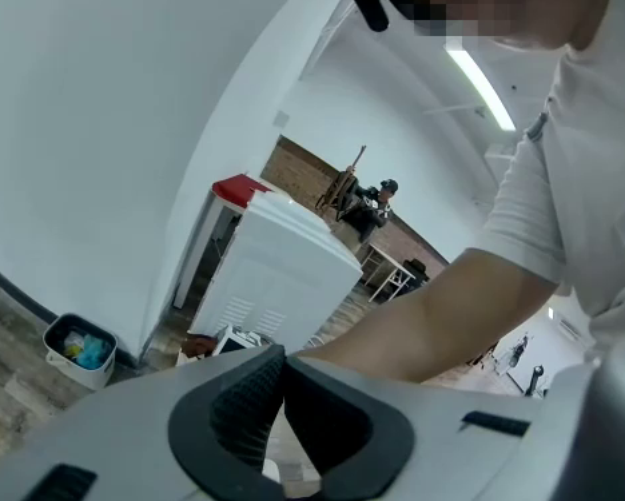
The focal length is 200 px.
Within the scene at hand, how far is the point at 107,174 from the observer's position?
320 millimetres

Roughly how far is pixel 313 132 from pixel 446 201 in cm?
264.0

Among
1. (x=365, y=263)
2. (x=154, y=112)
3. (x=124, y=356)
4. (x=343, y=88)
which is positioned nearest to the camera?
(x=154, y=112)

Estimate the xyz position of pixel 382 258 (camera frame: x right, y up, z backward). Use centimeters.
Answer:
(124.6, -13.5, -355.4)

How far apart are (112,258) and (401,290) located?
361.1 cm

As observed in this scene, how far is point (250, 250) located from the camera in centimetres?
35.2

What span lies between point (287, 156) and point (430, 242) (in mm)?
2993

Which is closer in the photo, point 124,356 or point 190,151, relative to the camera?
point 190,151

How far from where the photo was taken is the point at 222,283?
367 mm

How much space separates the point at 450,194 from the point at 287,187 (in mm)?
2914

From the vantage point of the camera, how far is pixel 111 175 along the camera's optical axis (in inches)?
12.80

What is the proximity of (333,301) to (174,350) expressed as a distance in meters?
0.839

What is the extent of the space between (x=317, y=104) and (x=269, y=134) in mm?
776

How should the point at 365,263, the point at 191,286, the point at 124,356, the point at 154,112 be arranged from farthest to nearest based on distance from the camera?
1. the point at 365,263
2. the point at 191,286
3. the point at 124,356
4. the point at 154,112

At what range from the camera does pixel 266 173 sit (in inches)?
106.19

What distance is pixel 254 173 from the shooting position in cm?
251.1

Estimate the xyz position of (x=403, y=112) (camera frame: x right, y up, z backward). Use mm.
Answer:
(1414, 2047, -2650)

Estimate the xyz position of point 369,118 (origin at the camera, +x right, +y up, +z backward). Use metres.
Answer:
(0.843, 1.867, -2.600)

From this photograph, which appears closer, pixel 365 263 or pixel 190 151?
pixel 190 151

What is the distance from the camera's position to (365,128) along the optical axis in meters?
2.654

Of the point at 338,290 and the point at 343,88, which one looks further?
the point at 343,88

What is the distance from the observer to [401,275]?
3.118m

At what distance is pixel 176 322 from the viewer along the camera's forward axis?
0.886 m
